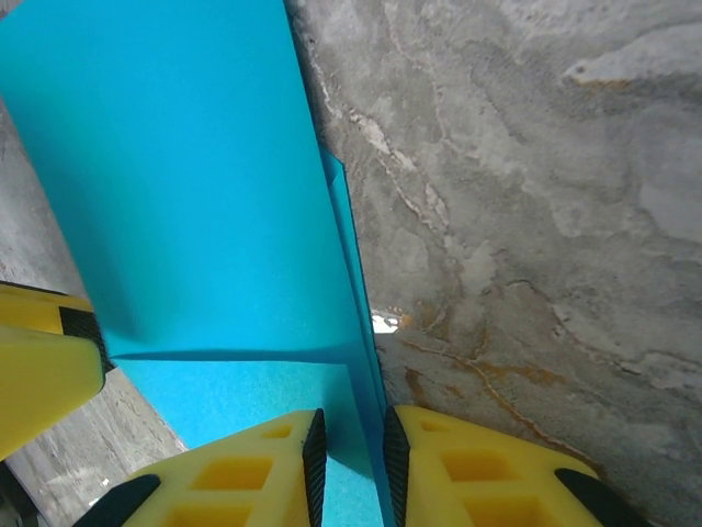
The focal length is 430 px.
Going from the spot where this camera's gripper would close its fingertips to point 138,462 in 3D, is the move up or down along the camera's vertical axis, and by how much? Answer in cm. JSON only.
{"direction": "down", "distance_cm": 5.1}

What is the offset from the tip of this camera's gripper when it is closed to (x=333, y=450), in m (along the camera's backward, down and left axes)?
(-0.009, 0.009, 0.005)

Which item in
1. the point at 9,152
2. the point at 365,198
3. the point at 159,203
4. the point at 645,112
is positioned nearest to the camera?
the point at 645,112

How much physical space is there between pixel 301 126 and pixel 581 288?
0.060 metres

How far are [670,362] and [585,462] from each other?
0.075 ft

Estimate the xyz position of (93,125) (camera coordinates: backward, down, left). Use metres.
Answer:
(-0.123, -0.040, 0.075)

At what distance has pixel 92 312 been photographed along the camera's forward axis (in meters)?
0.148

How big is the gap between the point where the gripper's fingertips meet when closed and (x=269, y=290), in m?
0.037

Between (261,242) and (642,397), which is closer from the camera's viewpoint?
(642,397)

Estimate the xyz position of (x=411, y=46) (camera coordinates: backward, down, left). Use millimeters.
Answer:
(-74, -38, -10)

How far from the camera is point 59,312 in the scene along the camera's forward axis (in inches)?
5.65

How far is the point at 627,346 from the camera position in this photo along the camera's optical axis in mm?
64

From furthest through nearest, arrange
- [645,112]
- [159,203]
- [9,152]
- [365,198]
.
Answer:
[9,152], [159,203], [365,198], [645,112]

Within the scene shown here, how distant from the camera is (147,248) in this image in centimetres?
12.6

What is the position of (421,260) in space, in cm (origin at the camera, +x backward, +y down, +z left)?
(-8.2, -0.1, -1.3)

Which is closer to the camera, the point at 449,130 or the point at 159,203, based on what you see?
the point at 449,130

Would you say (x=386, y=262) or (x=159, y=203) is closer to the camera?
(x=386, y=262)

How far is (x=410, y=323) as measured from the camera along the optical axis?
0.086 m

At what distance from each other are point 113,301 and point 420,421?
0.112 m

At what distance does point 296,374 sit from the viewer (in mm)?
102

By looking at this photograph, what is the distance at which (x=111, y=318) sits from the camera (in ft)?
0.476

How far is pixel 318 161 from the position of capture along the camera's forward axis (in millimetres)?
88

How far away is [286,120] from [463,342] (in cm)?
5.7

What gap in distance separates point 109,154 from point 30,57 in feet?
0.134

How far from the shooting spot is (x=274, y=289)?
0.333 feet

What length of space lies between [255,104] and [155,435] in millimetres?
140

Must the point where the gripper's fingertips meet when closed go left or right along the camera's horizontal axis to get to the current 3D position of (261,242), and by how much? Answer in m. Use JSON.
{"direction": "left", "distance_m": 0.022}
